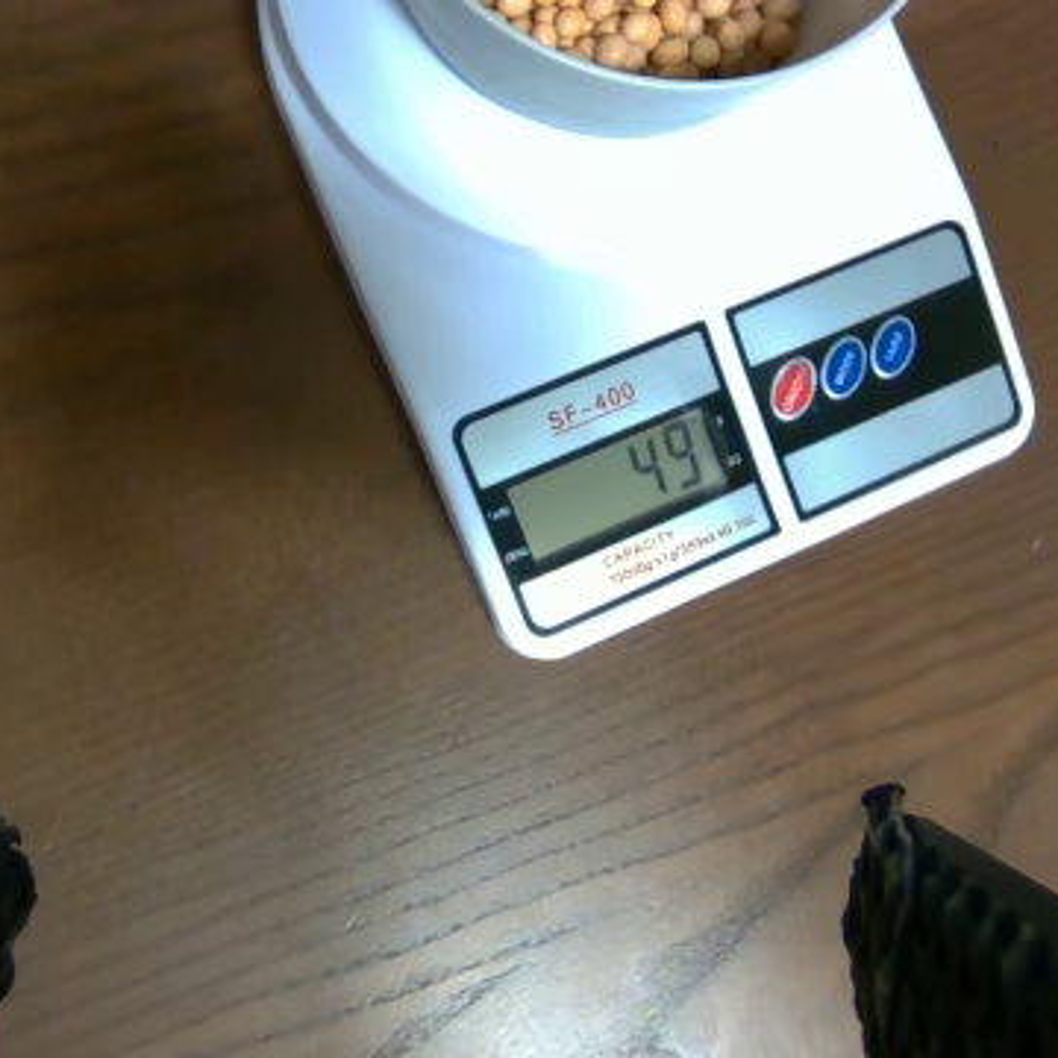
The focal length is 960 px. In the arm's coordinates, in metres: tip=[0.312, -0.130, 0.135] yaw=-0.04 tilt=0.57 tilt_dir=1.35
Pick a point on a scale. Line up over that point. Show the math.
Scale: pixel (689, 321)
Spot straight below the gripper: (371, 724)
Offset right in the picture ≈ 0.073 m
Offset up in the picture ≈ 0.098 m
Picture right, in the arm's axes = (cos(yaw), sin(yaw)) = (cos(-0.04), sin(-0.04)) = (0.999, -0.040)
Picture up, in the arm's axes = (-sin(yaw), cos(yaw)) = (0.040, 0.999)
Move = offset right × picture right + offset up × picture up = 0.073 × (0.999, -0.040) + 0.098 × (0.040, 0.999) = (0.077, 0.095) m
Target = tip + move = (0.312, -0.130) + (0.077, 0.095) = (0.389, -0.035) m
Distance to move = √(0.077² + 0.095²) = 0.122 m
Lined up before moving (within 0.02 m)? 0.122 ≥ 0.02, so no
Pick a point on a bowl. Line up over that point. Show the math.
Bowl: pixel (598, 101)
Spot straight below the gripper: (371, 724)
Offset right in the picture ≈ 0.035 m
Offset up in the picture ≈ 0.121 m
Picture right, in the arm's axes = (cos(yaw), sin(yaw)) = (cos(-0.04), sin(-0.04)) = (0.999, -0.040)
Picture up, in the arm's axes = (-sin(yaw), cos(yaw)) = (0.040, 0.999)
Move = offset right × picture right + offset up × picture up = 0.035 × (0.999, -0.040) + 0.121 × (0.040, 0.999) = (0.040, 0.119) m
Target = tip + move = (0.312, -0.130) + (0.040, 0.119) = (0.352, -0.011) m
Distance to move = √(0.040² + 0.119²) = 0.126 m
Lined up before moving (within 0.02 m)? 0.126 ≥ 0.02, so no
